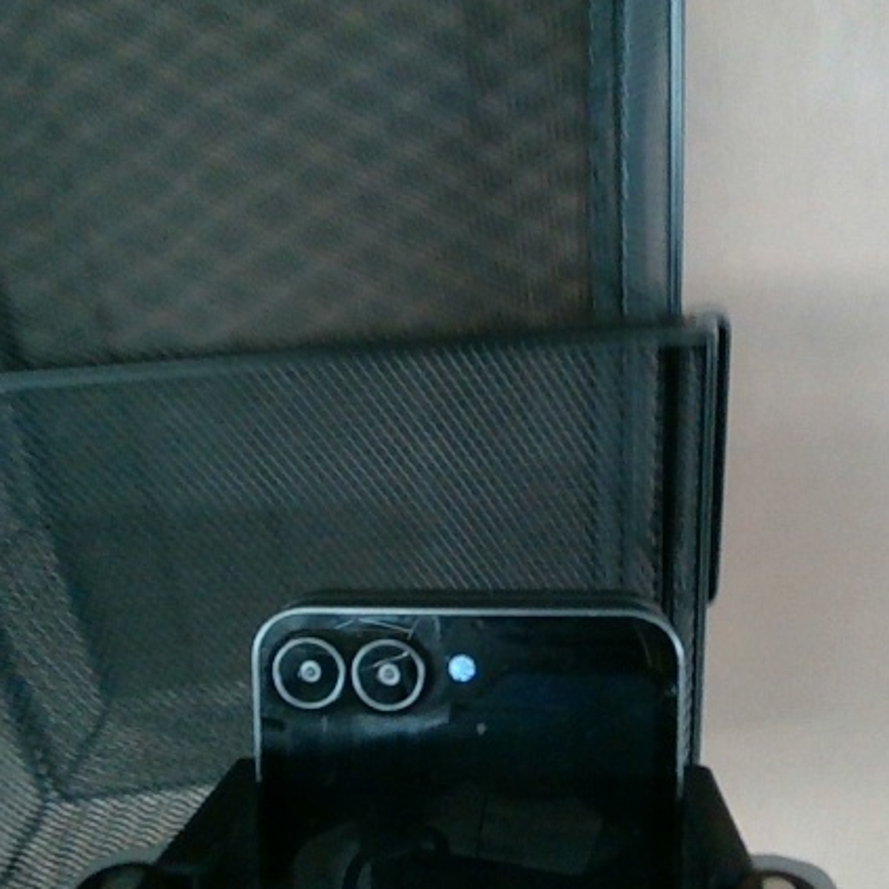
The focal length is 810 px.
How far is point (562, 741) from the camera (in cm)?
13.8
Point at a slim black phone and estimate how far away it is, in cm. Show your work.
Position in the image: (470, 764)
Edge pixels: (261, 798), (678, 798)
Size in pixels = 678 − 261 = 417 px
Real size ≈ 7.2 cm
Depth = focal length × real size / size in pixels = 810 × 7.2 / 417 = 14.0 cm
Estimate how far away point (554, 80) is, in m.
0.306
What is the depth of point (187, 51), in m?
0.288
